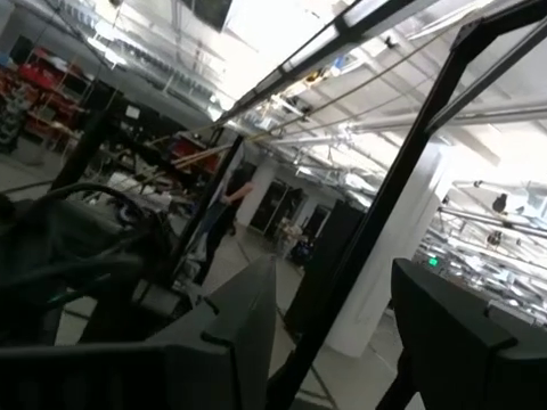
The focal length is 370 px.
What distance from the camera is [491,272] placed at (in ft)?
15.435

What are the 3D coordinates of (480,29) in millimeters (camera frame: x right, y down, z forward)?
(391, -333, 663)

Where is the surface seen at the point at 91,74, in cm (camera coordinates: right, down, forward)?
(-236.5, -170.7, 503.5)

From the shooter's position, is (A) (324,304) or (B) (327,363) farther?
(B) (327,363)

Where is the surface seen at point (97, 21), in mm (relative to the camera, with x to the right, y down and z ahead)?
(-2243, -2359, 4922)

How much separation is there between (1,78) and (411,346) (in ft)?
19.084

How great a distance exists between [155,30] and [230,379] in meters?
5.767

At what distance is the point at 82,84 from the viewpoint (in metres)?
5.028

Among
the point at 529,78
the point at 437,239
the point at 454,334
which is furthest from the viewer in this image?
the point at 437,239

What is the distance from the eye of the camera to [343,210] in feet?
14.271

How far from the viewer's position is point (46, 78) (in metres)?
4.876

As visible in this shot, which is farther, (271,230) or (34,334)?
(271,230)

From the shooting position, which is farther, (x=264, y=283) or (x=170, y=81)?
(x=170, y=81)

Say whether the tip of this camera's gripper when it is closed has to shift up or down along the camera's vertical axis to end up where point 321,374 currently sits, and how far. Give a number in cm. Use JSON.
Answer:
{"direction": "down", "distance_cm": 158.1}

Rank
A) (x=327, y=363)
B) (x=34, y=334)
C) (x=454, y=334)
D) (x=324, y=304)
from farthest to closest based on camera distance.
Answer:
(x=327, y=363), (x=324, y=304), (x=34, y=334), (x=454, y=334)

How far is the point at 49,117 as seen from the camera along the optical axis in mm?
4963

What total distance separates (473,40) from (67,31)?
5.477 metres

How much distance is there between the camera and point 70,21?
15.988 feet

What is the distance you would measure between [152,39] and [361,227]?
17.177 ft

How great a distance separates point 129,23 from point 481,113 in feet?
14.632

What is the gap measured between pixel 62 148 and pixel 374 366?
4841 millimetres

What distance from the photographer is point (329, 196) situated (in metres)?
5.460

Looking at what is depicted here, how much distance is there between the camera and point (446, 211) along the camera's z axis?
5002 mm

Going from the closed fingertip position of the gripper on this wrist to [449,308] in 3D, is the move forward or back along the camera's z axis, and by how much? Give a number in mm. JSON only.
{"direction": "back", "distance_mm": 37}

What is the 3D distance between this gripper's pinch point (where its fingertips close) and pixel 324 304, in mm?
629

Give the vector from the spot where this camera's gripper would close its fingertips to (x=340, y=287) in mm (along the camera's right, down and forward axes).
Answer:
(111, 140, 598)

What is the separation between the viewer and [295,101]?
5.368 m
